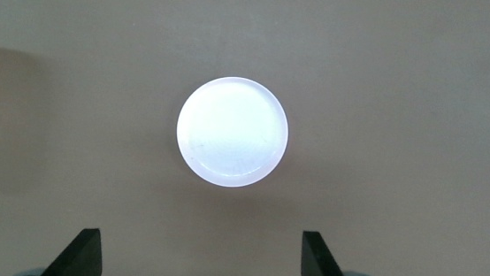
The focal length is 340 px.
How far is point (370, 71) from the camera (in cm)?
57.9
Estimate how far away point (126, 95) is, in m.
0.598
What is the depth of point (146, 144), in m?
0.602
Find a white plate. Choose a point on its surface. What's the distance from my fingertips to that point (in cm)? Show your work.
Where the fingertips would meet: pixel (204, 239), depth ≈ 16.4 cm
White plate: pixel (231, 122), depth ≈ 58.7 cm
Ahead = object depth - fingertip depth = 58.7 - 16.4 = 42.3 cm
Right of the fingertips ≈ 1.8 cm
Down from the fingertips ≈ -4.6 cm
Straight-line distance = √(ahead² + right² + down²) = √(42.3² + 1.8² + (-4.6)²) = 42.6 cm
